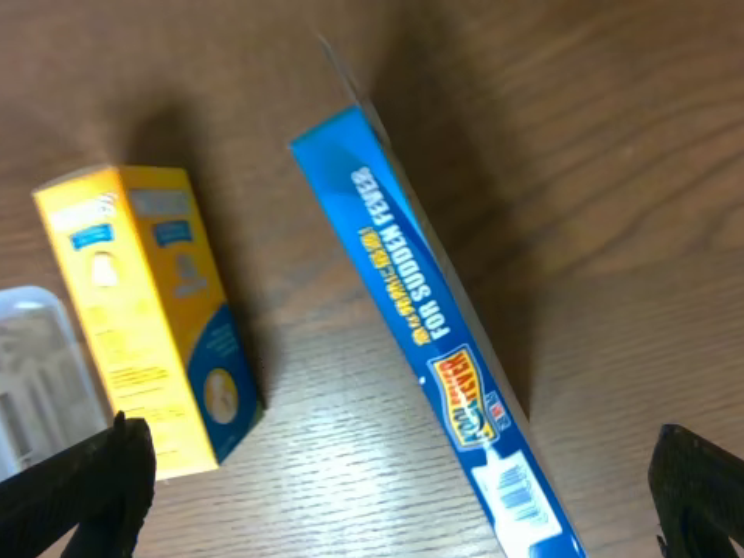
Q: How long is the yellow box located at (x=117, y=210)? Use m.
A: 0.140m
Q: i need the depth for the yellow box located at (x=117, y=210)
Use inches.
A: 8.4in
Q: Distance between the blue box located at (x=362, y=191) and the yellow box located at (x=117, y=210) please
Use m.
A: 0.123m
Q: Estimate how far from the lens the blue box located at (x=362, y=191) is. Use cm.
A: 15.8cm
